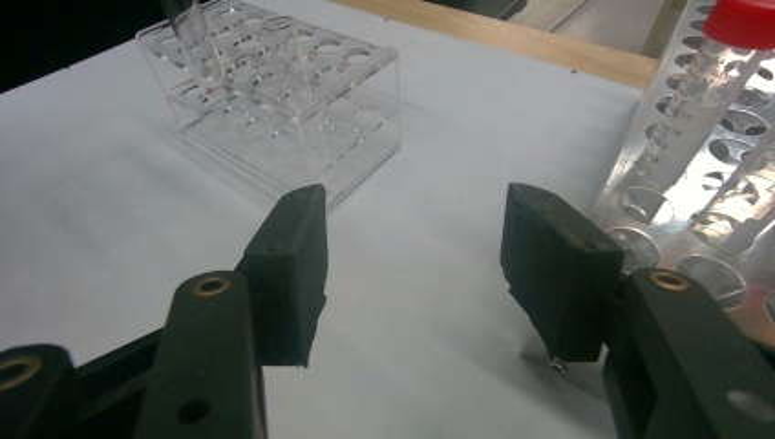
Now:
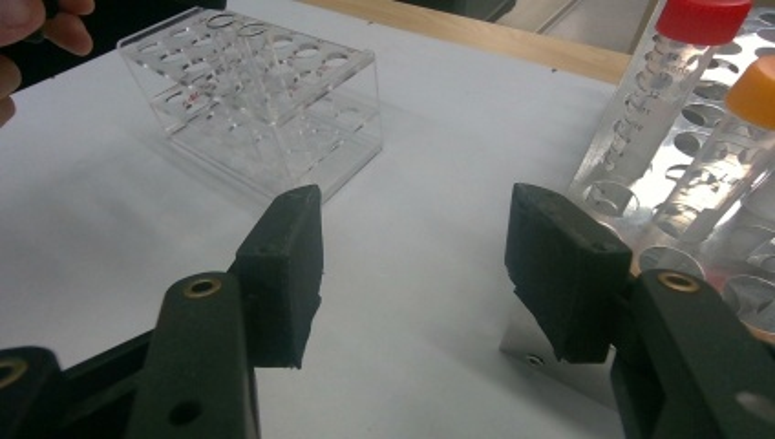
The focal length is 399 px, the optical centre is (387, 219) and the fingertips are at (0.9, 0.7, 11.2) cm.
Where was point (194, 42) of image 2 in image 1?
[213, 35]
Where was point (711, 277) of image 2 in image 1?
[753, 289]
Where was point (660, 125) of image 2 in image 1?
[700, 131]
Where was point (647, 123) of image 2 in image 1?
[687, 129]
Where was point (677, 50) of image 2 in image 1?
[717, 54]
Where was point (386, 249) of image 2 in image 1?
[402, 250]
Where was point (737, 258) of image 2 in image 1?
out of view
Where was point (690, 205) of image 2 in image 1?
[728, 214]
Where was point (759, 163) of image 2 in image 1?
out of view
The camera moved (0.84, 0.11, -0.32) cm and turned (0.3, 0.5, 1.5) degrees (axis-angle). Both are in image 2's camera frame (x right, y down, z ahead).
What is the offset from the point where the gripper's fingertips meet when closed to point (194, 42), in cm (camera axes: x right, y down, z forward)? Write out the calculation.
Same point in image 1: (213, 35)
Lens distortion: small
Without the rotation = (213, 35) rotated by (-0.3, -0.5, -1.5) degrees = (205, 41)
Disparity in x = 205 - 194 = 11 px
Pixels from centre = 205 - 387 = -182 px
Depth = (focal length * move right - pixels from centre * move ahead) / disparity = (399 * 0.84 - (-182) * (-0.32)) / 11 = (335.16 - 58.24) / 11 = 276.92 / 11 = 25.2 cm
Right of the camera = (x - centre x) * depth / focal length = (194 - 387) * 25.2 / 399 = -12.2 cm
Down from the camera = (y - centre y) * depth / focal length = (42 - 219) * 25.2 / 399 = -11.2 cm
Offset = (right, down, depth) - fingertips = (-12.2, -11.2, 25.2) - (0.9, 0.7, 11.2) = (-13.1, -11.9, 14.0) cm
Between the fingers? no
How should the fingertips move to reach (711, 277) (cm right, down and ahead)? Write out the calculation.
Same point in image 1: (753, 289)
Lens distortion: small
Without the rotation = (753, 289) rotated by (-0.3, -0.5, -1.5) degrees = (749, 281)
Disparity in x = 749 - 711 = 38 px
Pixels from centre = 749 - 387 = 362 px
Depth = (focal length * move right - pixels from centre * move ahead) / disparity = (399 * 0.84 - 362 * (-0.32)) / 38 = (335.16 - (-115.84)) / 38 = 451 / 38 = 11.9 cm
Right of the camera = (x - centre x) * depth / focal length = (711 - 387) * 11.9 / 399 = 9.7 cm
Down from the camera = (y - centre y) * depth / focal length = (277 - 219) * 11.9 / 399 = 1.7 cm
Offset = (right, down, depth) - fingertips = (9.7, 1.7, 11.9) - (0.9, 0.7, 11.2) = (8.8, 1.0, 0.7) cm
Between the fingers? no
